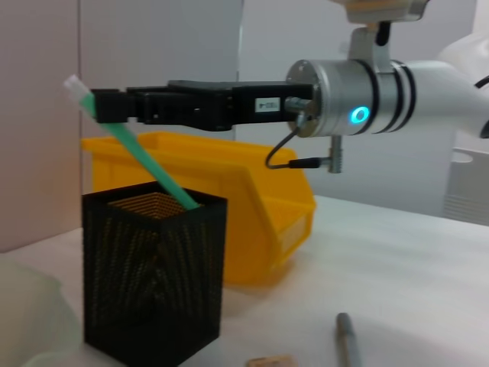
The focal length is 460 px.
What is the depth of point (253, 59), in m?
0.891
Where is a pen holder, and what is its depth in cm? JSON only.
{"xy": [153, 254], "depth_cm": 28.5}
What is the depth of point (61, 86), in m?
0.517
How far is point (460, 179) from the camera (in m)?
1.697
